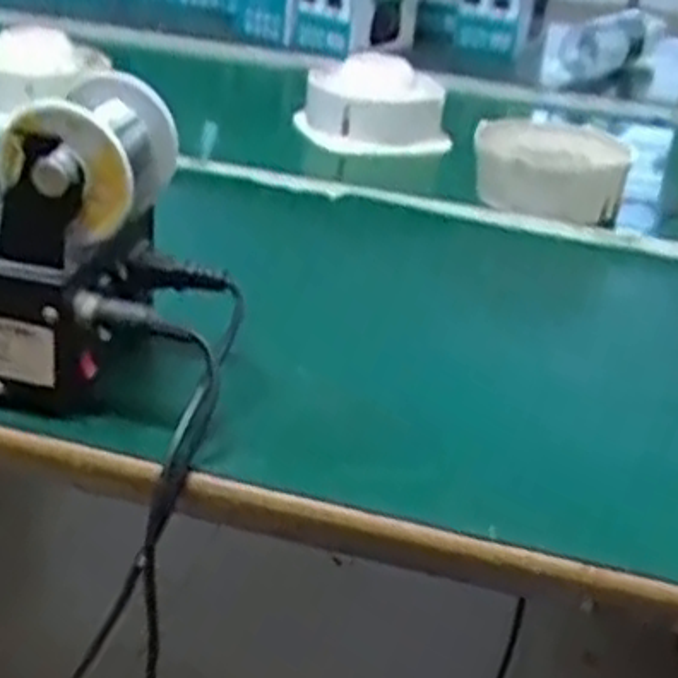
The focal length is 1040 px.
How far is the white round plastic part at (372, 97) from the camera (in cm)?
95.9
